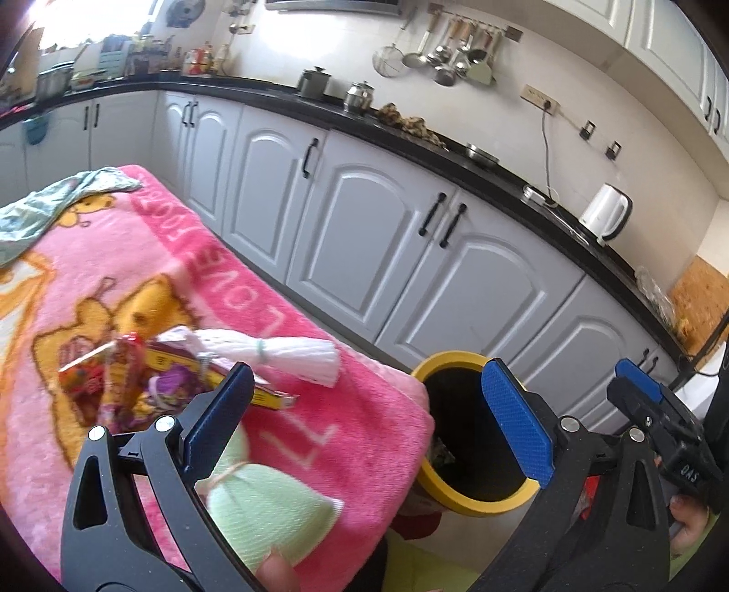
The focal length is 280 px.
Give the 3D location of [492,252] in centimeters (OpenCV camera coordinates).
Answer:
(32.0, -9.2, 64.8)

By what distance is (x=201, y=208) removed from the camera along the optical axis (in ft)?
3.672

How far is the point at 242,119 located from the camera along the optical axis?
31.90 inches

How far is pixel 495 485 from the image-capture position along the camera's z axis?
0.353m

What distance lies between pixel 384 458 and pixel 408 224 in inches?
23.97

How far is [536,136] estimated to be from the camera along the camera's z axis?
0.865 meters

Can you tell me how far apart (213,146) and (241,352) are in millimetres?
1094

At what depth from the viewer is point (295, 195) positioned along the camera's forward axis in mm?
846

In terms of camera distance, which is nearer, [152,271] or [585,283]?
[152,271]

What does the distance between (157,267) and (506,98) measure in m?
1.274

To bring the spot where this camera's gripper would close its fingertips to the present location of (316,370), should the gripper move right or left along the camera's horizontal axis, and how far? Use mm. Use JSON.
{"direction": "left", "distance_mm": 41}

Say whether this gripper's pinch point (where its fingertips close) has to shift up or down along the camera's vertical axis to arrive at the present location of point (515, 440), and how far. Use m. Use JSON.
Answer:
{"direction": "down", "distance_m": 0.017}

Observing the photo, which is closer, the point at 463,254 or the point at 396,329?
the point at 463,254

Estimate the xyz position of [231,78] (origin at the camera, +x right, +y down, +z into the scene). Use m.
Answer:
(-0.642, -1.020, 0.951)

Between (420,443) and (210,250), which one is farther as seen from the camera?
(210,250)

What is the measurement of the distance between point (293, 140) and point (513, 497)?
987 mm

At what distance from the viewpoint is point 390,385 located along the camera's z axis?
28.2cm

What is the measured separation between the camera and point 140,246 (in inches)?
11.46

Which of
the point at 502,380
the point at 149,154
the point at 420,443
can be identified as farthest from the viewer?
the point at 149,154

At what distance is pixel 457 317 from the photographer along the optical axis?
77.1cm

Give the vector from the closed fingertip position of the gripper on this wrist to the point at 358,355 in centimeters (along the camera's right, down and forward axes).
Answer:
(-0.6, 4.1, 18.6)

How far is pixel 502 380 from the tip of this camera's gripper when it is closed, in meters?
0.064

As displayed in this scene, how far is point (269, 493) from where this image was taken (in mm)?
135

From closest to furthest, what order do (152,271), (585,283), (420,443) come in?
(420,443) → (152,271) → (585,283)

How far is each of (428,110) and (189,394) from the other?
128.2 centimetres

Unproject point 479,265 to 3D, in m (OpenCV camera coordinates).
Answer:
(0.295, -0.062, 0.679)

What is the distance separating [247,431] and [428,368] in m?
0.277
